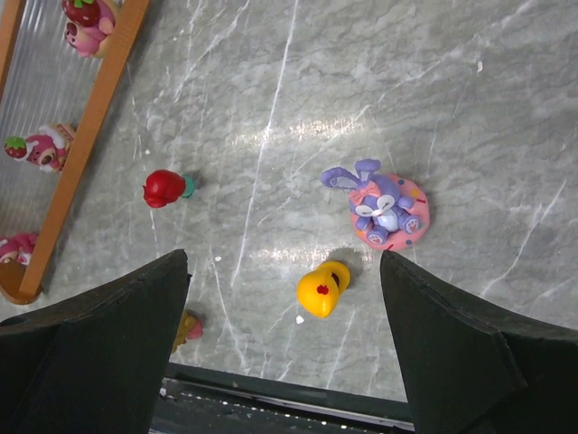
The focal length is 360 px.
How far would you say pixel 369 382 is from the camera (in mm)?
332

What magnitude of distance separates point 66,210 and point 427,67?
0.43 m

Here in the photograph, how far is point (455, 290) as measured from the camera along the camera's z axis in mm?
99

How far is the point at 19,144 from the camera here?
37.3 cm

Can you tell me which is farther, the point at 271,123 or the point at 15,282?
the point at 15,282

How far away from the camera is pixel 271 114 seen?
32.5 centimetres

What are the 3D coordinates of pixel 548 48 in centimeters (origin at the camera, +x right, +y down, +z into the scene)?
(17.0, -11.2, 23.7)

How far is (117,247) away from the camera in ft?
1.44

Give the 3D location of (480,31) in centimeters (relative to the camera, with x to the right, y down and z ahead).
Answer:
(13.1, -13.1, 25.0)

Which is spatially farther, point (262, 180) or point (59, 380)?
point (262, 180)

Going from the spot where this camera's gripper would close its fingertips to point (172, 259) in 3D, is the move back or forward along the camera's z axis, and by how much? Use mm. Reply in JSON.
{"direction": "back", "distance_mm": 19}

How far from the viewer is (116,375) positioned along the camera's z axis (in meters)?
0.09

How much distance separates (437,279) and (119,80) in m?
0.39

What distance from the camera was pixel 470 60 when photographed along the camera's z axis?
0.839ft

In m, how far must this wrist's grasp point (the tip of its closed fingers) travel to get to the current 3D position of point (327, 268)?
0.16

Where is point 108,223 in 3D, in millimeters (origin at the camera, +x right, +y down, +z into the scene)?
(-232, 11, 437)

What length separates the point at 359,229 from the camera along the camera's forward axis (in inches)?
10.86

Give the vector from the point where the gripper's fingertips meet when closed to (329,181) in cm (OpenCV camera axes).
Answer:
(2.7, -4.1, 8.5)

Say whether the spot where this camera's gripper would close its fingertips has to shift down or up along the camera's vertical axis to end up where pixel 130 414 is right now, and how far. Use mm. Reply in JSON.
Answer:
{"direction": "down", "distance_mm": 37}

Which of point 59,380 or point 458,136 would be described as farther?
point 458,136

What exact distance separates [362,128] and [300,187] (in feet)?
0.25

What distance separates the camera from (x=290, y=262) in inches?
13.54

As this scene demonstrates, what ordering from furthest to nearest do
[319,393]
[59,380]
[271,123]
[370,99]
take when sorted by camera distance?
1. [319,393]
2. [271,123]
3. [370,99]
4. [59,380]

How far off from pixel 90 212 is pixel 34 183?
11.0 centimetres

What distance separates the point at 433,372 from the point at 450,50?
247mm

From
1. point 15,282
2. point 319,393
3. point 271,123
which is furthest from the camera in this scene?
point 15,282
